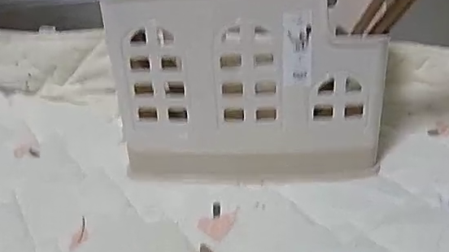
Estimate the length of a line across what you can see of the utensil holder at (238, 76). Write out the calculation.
Real span ≈ 18.7 cm
Opposite edges: (115, 80), (385, 71)
Span in the image = √((385 − 115)² + (80 − 71)²) = 270 px
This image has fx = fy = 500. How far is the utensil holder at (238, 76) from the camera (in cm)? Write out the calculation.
Distance = focal length × real span / span in the image = 500 × 18.7 / 270 = 34.6 cm
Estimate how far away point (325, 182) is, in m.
0.359
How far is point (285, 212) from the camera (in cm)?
33.4
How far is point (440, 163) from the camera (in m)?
0.370
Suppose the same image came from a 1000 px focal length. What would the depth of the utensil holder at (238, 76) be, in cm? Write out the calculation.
Distance = focal length × real span / span in the image = 1000 × 18.7 / 270 = 69.3 cm
